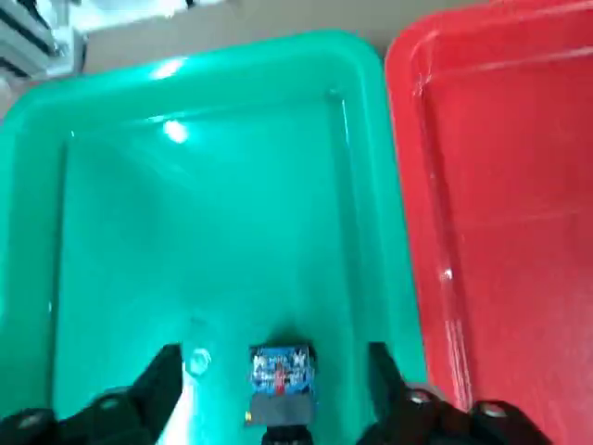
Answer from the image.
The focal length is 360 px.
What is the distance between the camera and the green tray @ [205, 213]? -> Estimated at 24 cm.
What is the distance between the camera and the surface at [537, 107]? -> Estimated at 22 cm.
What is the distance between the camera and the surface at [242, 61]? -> Estimated at 23 cm.
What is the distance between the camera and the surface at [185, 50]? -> Estimated at 27 cm.
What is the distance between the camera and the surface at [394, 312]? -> Estimated at 19 cm.
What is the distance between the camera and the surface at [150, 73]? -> Estimated at 23 cm.
